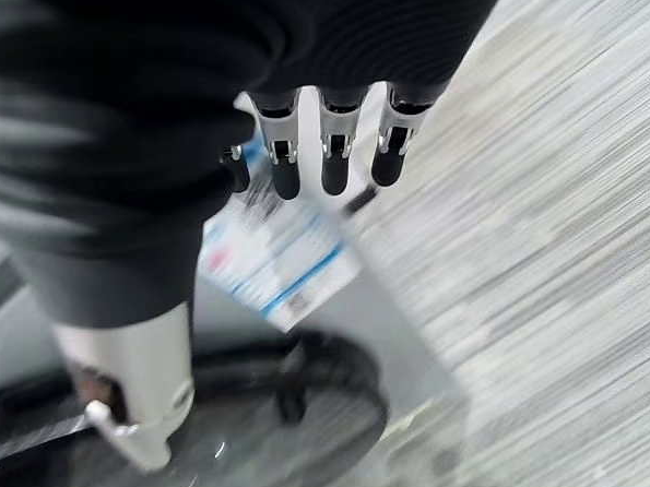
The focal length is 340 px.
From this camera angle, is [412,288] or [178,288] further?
[412,288]

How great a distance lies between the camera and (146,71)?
45 millimetres

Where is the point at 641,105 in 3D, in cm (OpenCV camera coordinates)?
(59.8, -26.0, 70.2)

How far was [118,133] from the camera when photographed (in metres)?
0.045

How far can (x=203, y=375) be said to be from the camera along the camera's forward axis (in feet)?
0.737

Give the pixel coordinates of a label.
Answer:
(282, 262)

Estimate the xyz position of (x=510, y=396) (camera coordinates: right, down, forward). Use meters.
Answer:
(0.294, 0.244, 0.554)

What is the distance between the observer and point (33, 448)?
20.6cm

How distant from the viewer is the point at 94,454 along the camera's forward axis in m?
0.235

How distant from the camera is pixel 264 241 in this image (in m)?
0.205

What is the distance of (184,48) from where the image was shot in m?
0.046

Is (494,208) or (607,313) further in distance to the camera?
(494,208)

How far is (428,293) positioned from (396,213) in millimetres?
223

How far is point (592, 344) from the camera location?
1.787ft

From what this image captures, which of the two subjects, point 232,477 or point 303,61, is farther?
point 232,477

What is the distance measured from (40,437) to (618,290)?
73.8cm

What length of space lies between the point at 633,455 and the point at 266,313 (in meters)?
0.550

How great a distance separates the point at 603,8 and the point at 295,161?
1.076 m
